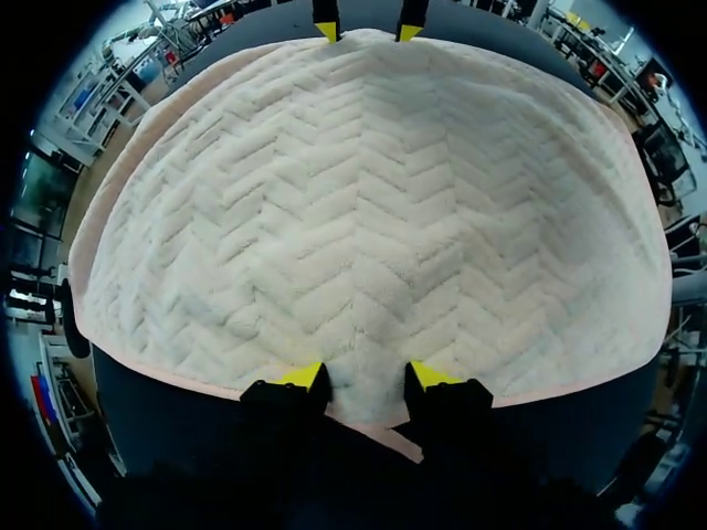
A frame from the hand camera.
distance from pixel <409, 324> to pixel <471, 254>? Measure in millimeters.
approximately 46 millimetres

Estimate the distance between the camera and pixel <458, 244>. Measure in millimeters.
approximately 108 millimetres

Depth reading at the towel at <365, 221>? Measure in millimeters.
approximately 109 millimetres

